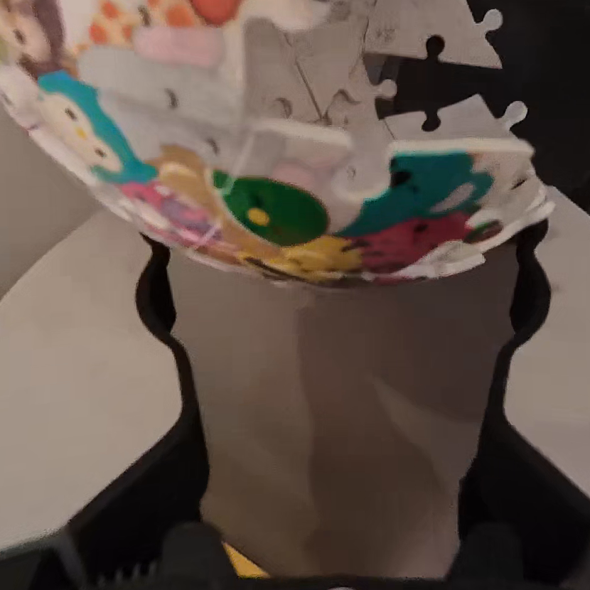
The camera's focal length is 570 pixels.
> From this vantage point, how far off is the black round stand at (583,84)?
about 6.4 in
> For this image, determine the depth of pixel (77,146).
about 2.6 in
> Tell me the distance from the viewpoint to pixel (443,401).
about 7.9 in
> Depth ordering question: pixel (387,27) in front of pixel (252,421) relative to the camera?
yes
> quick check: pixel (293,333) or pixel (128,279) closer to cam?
pixel (128,279)
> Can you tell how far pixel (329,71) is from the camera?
about 1.9 in
